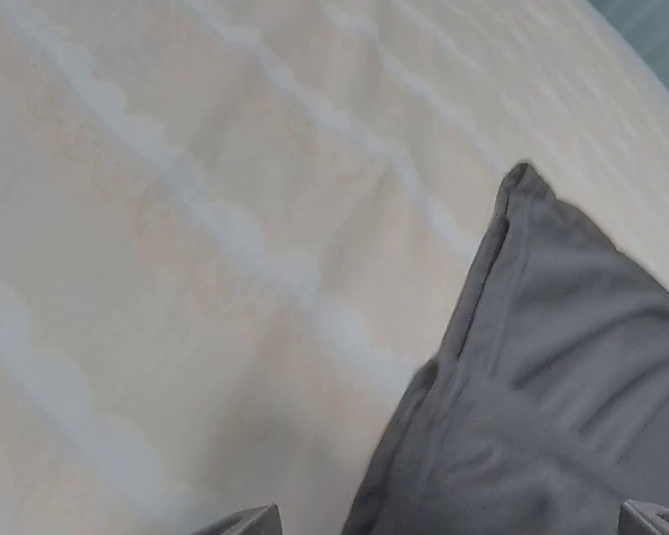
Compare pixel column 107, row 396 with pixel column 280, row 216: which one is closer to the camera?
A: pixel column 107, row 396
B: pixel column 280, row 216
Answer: A: pixel column 107, row 396
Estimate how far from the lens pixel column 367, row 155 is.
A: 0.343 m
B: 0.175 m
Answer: B: 0.175 m
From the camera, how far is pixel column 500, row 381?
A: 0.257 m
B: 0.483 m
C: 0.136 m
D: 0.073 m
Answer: C: 0.136 m
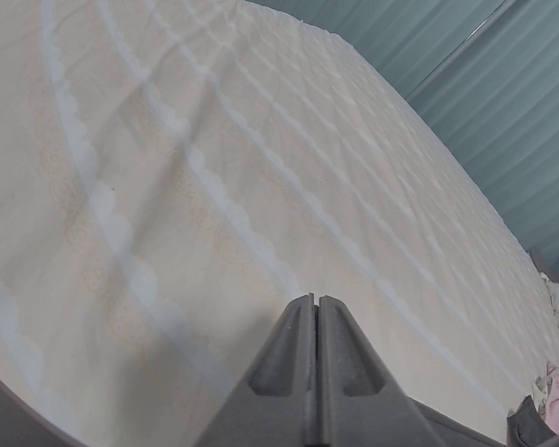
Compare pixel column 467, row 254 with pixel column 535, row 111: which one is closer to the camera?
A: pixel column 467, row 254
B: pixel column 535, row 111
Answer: A: pixel column 467, row 254
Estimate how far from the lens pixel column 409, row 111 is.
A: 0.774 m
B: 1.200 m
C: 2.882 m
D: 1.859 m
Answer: A: 0.774 m
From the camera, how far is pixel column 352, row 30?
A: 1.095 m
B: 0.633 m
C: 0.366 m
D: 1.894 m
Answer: A: 1.095 m
